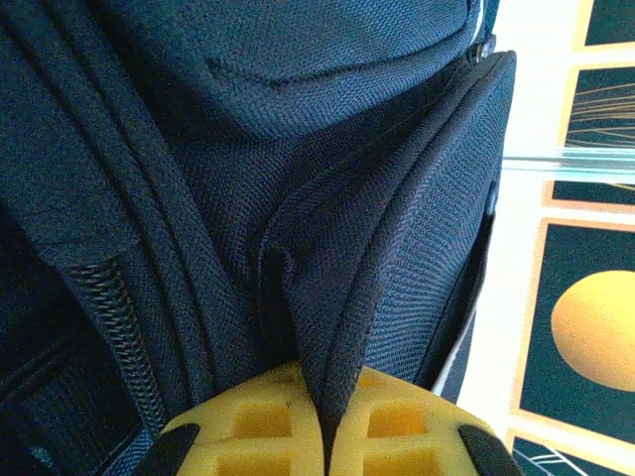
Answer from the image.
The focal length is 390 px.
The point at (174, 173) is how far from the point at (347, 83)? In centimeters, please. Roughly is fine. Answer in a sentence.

As the crow flies, the point at (347, 83) to the point at (174, 173) is 4 centimetres.

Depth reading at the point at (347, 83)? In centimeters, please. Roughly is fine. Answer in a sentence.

The point at (347, 83) lies at roughly 8 centimetres from the camera.

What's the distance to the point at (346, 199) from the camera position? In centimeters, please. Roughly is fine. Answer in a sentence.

The distance between the camera and the point at (346, 199) comes out to 9 centimetres.

